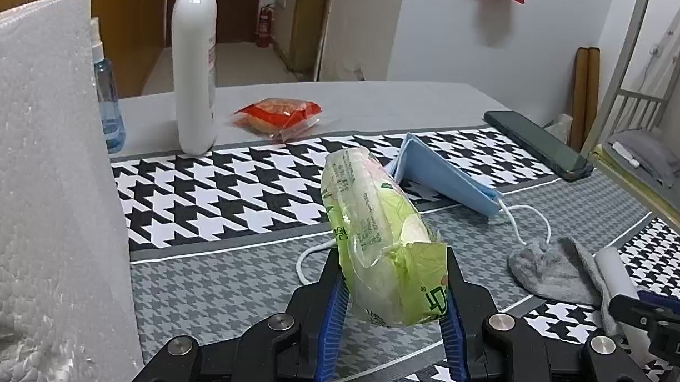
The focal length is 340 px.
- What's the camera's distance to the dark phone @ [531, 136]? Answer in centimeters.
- 43.8 cm
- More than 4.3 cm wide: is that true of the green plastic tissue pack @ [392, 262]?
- No
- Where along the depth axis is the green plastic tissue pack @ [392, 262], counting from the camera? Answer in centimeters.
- 10.0 cm
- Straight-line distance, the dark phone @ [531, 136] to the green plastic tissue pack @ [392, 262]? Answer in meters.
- 0.395 m
